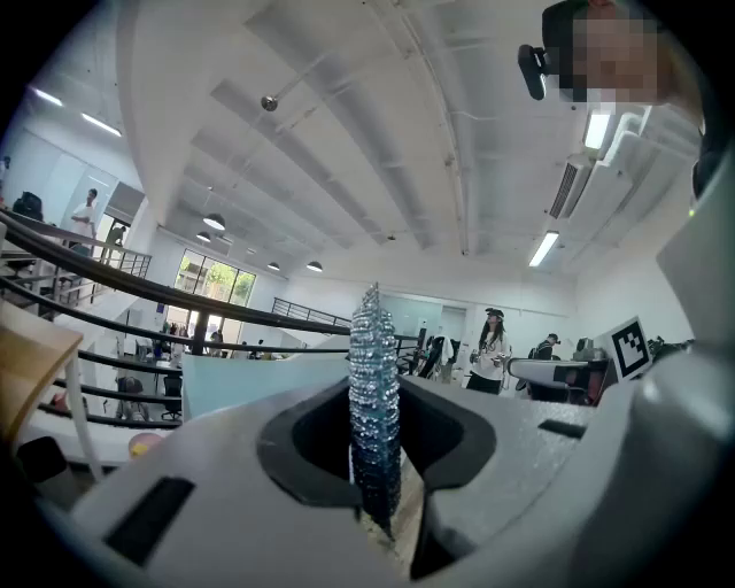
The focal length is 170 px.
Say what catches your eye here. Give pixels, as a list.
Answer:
- scrubber (370, 346)

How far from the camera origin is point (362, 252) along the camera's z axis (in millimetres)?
6198

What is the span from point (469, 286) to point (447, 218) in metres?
2.03

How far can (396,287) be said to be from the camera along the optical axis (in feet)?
17.80

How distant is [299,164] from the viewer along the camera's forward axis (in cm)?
288.7

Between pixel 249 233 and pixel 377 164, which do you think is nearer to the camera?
pixel 377 164

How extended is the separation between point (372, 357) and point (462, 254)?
5613 mm

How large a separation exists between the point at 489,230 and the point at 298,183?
474.7 cm

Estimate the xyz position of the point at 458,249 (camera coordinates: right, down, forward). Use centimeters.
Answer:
(270.6, -129.3, 487.1)

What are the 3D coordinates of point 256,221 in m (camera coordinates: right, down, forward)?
(-3.758, -2.370, 4.947)

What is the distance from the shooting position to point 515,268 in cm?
402.8

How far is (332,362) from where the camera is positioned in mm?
1356

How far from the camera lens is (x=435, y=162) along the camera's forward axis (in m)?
2.45

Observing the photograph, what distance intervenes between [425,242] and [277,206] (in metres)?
4.56

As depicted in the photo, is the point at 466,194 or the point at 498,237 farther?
the point at 498,237

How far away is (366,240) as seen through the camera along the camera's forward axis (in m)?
6.03

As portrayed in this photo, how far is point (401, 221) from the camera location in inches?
176.71

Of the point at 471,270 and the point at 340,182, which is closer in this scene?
the point at 340,182
